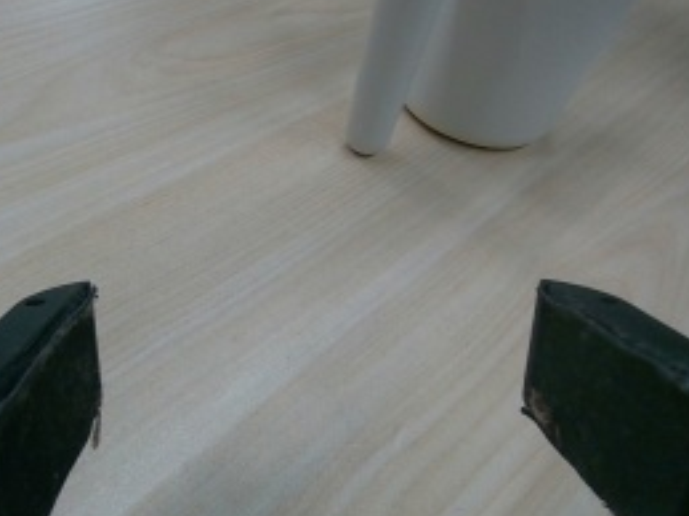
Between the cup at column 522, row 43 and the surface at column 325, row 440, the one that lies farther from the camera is the cup at column 522, row 43.
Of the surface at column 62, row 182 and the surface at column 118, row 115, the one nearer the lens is the surface at column 62, row 182.
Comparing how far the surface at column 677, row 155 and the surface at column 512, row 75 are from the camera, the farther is the surface at column 677, row 155.
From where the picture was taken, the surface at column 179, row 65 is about 247 mm away.
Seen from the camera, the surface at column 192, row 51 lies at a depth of 256 mm.
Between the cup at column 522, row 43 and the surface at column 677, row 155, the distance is 113 mm.
